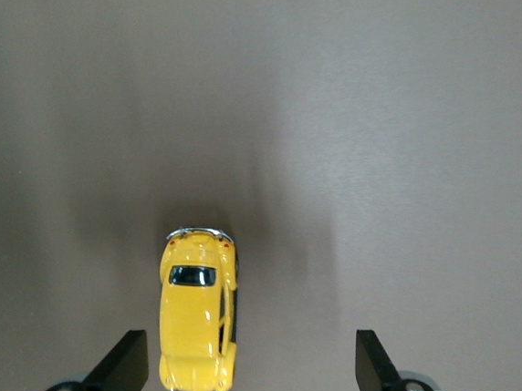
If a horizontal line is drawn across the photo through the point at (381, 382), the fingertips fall above it.
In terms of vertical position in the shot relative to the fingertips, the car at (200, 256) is further up.
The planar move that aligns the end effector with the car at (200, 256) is 3 cm to the left and 3 cm up.
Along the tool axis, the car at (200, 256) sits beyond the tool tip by 4 cm.
